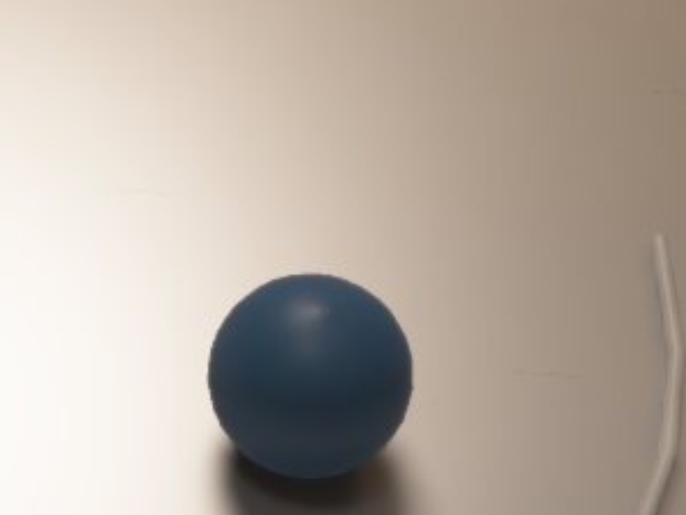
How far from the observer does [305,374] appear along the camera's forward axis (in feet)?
1.675

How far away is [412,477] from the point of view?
22.05 inches

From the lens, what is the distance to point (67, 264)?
595 millimetres

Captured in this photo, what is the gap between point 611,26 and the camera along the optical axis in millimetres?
715

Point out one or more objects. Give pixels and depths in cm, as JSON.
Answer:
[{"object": "ball", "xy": [309, 376], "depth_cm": 51.0}]
